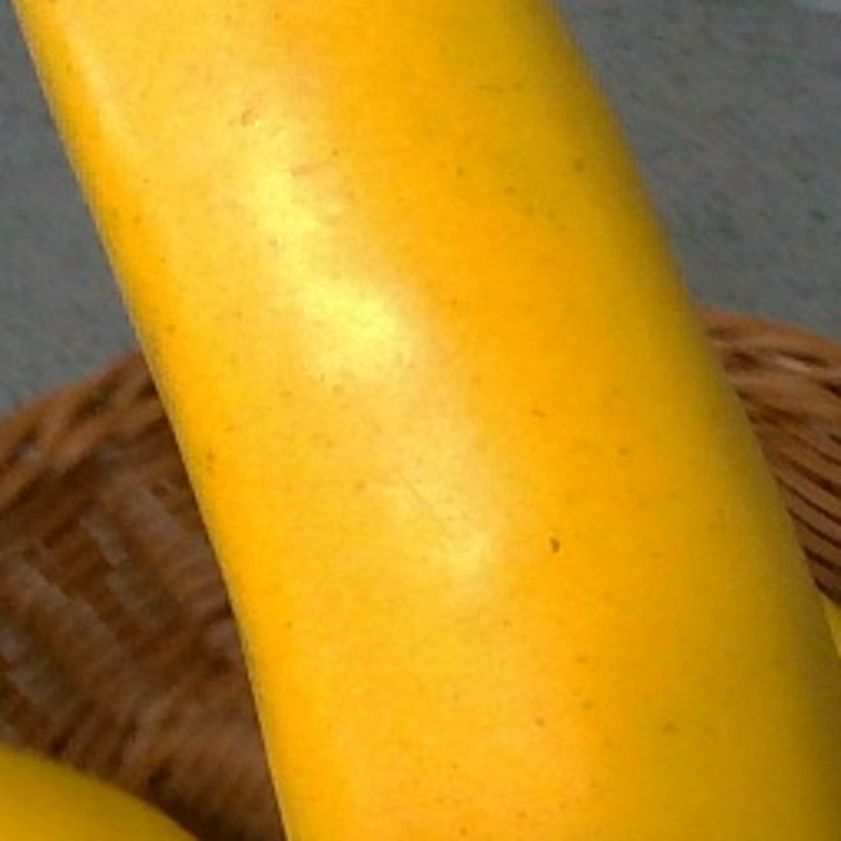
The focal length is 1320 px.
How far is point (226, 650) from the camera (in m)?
0.26
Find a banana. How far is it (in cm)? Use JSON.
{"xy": [567, 759], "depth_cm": 6.9}
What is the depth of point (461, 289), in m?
0.07
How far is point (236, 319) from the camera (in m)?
0.08
